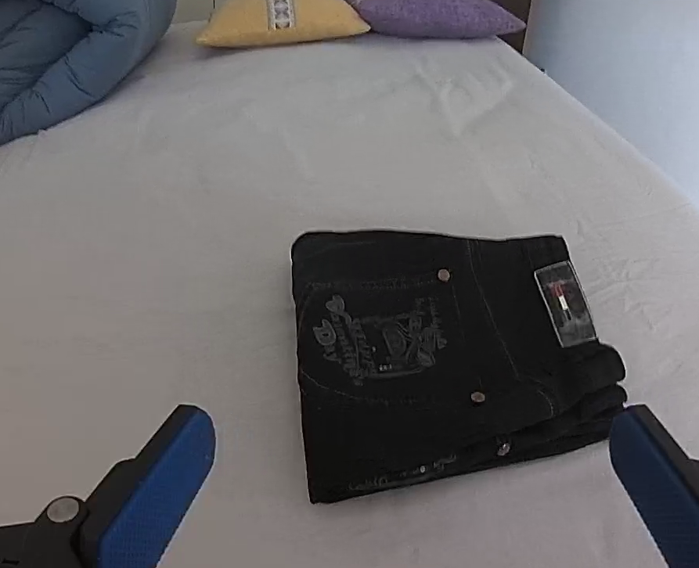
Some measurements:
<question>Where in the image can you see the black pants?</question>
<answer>(442, 360)</answer>
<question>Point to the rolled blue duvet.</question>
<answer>(51, 31)</answer>
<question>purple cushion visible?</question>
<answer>yes</answer>
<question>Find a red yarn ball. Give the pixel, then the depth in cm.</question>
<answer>No red yarn ball in view, so I can't say.</answer>
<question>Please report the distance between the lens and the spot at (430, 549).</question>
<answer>around 30.9 centimeters</answer>
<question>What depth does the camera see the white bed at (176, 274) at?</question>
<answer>around 51.3 centimeters</answer>
